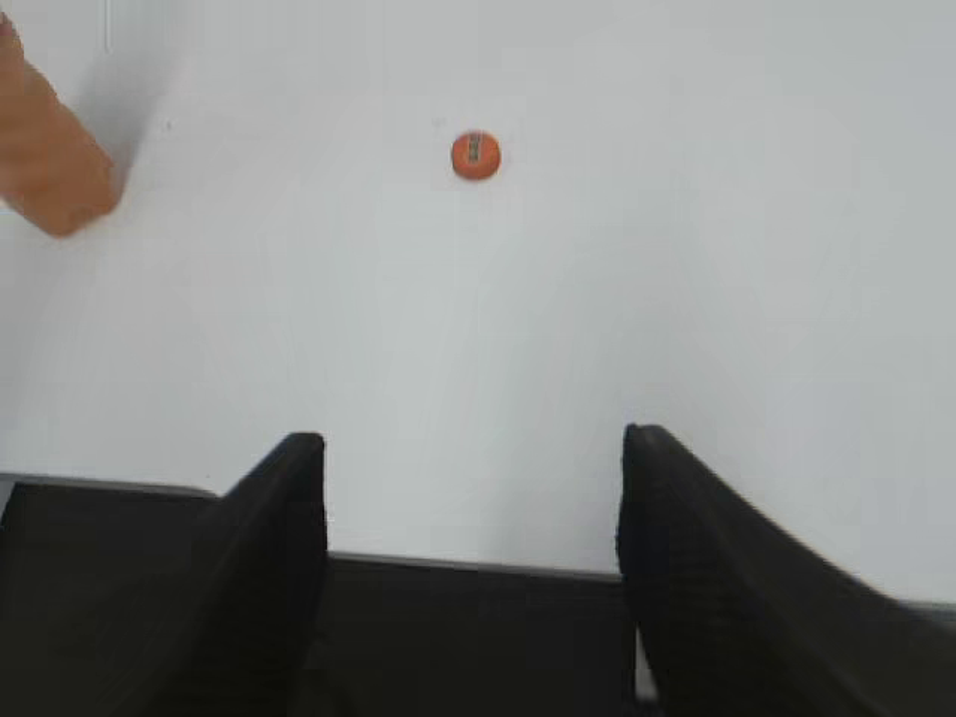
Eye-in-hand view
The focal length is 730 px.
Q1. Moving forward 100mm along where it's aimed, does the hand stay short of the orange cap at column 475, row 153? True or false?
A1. True.

